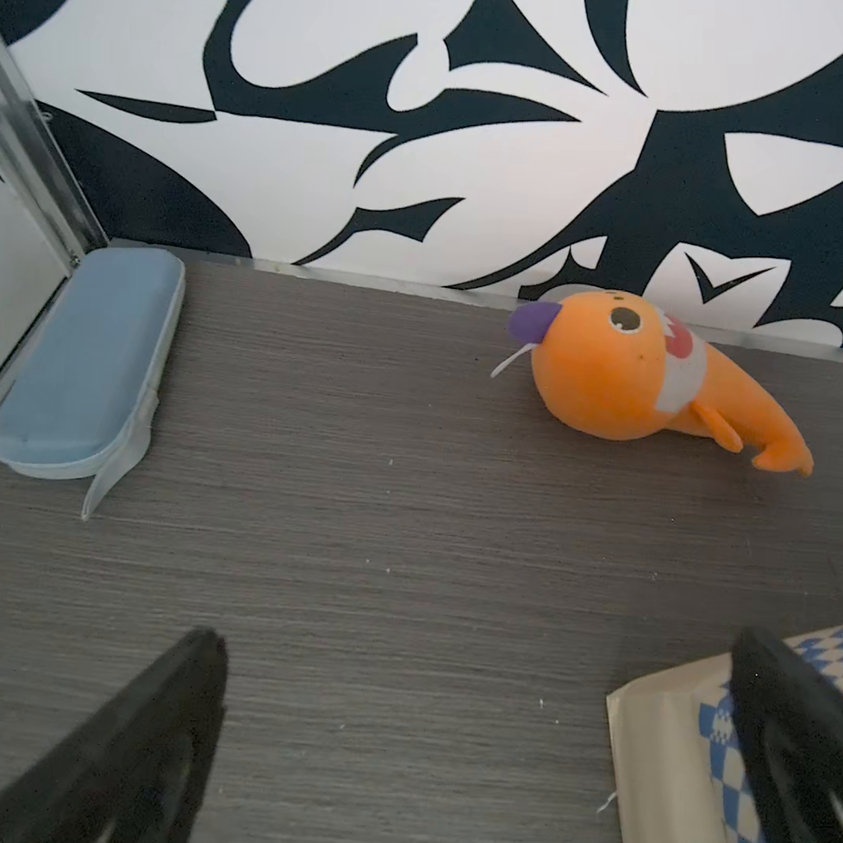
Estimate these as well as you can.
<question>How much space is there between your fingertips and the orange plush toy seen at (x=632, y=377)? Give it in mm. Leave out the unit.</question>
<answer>275</answer>
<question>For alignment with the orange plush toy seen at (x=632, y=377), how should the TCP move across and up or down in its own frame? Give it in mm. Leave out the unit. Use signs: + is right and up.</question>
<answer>[109, -73]</answer>
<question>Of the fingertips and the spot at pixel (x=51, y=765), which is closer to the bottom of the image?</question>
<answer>the spot at pixel (x=51, y=765)</answer>
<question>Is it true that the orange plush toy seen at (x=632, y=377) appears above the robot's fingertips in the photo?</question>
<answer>yes</answer>
